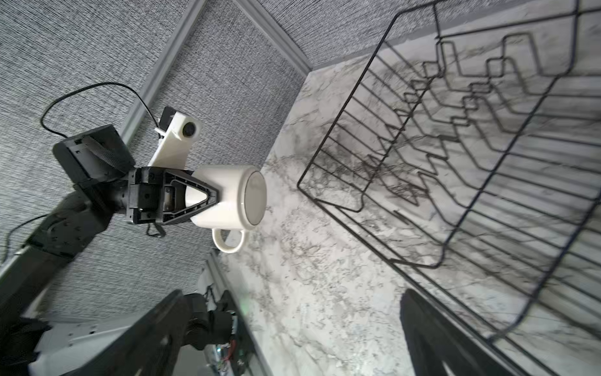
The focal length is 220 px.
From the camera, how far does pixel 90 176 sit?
278 millimetres

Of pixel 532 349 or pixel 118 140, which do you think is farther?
pixel 118 140

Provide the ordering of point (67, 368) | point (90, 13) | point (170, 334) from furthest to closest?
point (90, 13), point (67, 368), point (170, 334)

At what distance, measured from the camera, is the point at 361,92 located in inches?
21.15

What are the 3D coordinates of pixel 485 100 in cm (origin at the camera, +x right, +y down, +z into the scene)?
(27.4, -12.2, 32.9)

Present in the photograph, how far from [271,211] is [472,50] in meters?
0.53

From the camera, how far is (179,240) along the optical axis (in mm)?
723

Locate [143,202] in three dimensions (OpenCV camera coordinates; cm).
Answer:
(-19.1, 1.6, 25.6)

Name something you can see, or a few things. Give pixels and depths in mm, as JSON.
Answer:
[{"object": "white mug", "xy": [230, 198], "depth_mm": 257}]

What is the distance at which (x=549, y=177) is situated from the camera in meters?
0.25

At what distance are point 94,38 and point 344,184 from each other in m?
0.70

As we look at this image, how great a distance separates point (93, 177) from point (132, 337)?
31.5 cm

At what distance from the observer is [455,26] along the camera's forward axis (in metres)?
0.42

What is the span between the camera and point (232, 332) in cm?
50.8

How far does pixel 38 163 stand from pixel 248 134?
0.55 meters

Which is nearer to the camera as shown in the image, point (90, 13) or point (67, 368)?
point (67, 368)

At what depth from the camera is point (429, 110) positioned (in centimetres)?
38.7

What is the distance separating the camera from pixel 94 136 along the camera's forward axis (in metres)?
0.27
